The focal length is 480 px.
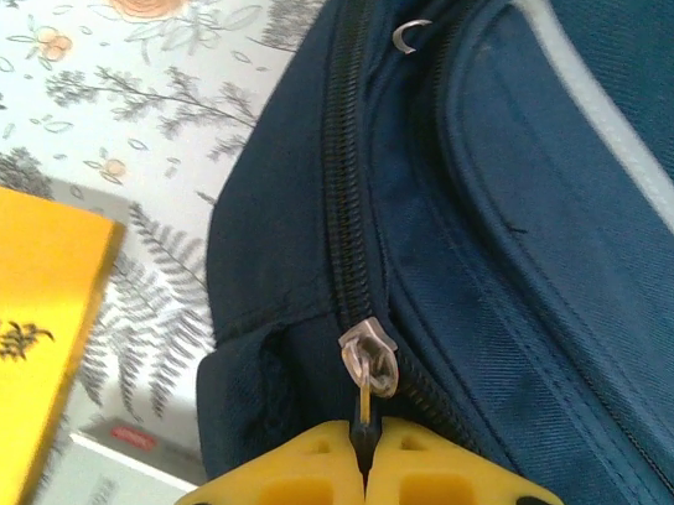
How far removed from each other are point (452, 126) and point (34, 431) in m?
0.188

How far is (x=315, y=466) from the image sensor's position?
0.073 metres

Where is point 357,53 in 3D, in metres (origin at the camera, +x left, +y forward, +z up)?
(-0.004, 0.103, 0.042)

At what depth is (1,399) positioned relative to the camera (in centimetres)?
18.7

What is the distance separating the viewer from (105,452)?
166 millimetres

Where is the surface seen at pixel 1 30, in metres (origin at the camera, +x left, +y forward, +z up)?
(0.154, 0.229, 0.102)

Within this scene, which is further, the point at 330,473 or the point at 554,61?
the point at 554,61

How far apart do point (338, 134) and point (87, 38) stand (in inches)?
7.48

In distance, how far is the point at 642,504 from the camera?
0.115 metres

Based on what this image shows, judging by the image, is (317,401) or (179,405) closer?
(317,401)

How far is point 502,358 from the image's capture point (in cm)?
11.4

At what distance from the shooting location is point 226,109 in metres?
0.227

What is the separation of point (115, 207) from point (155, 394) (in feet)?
0.274

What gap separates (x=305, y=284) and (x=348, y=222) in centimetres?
1.7

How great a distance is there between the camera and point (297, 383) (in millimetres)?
110

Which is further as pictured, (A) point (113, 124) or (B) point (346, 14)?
(A) point (113, 124)

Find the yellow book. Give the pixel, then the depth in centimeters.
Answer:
[16, 305], 19.3 centimeters

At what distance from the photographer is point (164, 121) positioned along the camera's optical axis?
224 mm
